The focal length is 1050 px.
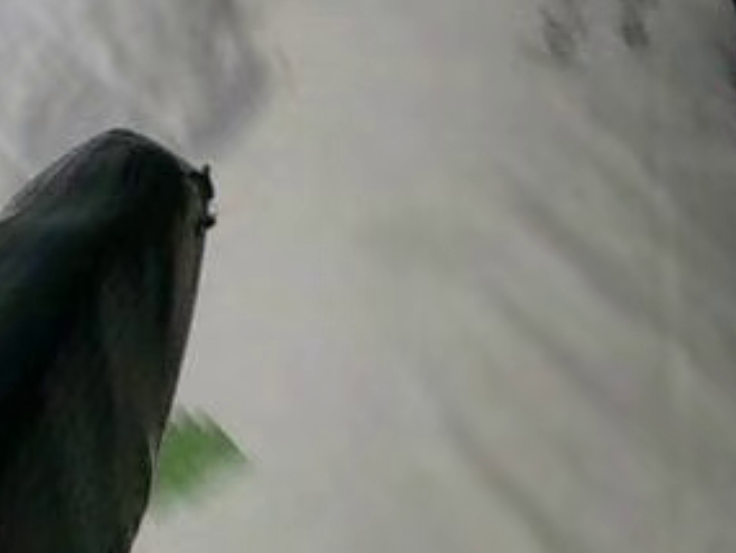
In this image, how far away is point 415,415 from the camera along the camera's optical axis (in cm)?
34.8

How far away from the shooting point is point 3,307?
0.07 metres

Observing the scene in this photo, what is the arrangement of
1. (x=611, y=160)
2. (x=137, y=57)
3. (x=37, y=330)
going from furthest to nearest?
(x=137, y=57) > (x=611, y=160) > (x=37, y=330)

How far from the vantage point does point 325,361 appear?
0.37m

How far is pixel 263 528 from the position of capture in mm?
337

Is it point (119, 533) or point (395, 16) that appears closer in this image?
point (119, 533)

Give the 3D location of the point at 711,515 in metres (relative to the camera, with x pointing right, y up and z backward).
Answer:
(0.106, -0.074, -0.327)

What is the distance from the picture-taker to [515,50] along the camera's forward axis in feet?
1.64

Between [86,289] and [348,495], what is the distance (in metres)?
0.27

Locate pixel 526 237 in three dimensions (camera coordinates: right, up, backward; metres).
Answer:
(0.060, 0.015, -0.398)

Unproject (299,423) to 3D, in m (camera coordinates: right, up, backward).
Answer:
(-0.021, -0.047, -0.356)

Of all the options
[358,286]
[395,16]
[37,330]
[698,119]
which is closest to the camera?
[37,330]

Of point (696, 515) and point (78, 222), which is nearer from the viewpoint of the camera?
point (78, 222)

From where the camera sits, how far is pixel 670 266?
39.6 cm

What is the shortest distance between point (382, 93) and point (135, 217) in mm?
402

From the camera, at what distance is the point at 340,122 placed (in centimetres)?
46.9

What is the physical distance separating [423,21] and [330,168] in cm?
12.7

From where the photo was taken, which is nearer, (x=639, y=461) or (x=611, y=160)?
(x=639, y=461)

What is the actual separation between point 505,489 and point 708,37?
340 millimetres

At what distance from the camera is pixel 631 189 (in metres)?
0.42

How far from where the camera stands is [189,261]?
0.10 metres

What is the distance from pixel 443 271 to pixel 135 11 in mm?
511

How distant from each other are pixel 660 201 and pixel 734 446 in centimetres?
11.7
